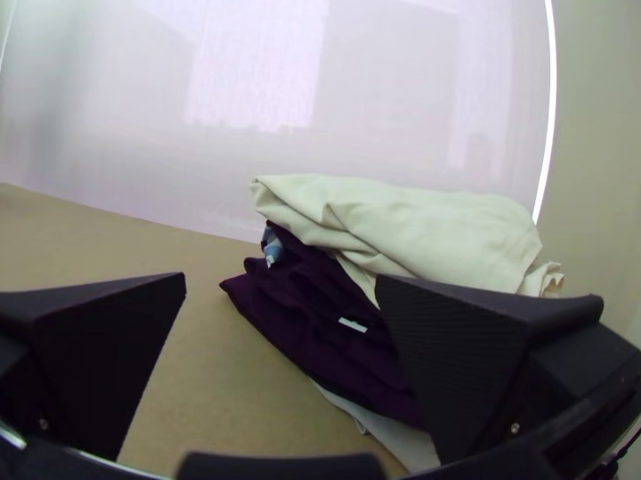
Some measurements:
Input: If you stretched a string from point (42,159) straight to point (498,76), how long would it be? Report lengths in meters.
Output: 1.318m
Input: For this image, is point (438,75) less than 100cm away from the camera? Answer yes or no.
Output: Yes
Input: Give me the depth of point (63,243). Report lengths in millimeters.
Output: 367mm
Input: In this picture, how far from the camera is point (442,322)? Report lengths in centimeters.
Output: 7.2cm
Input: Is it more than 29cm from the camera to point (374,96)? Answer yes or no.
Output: Yes
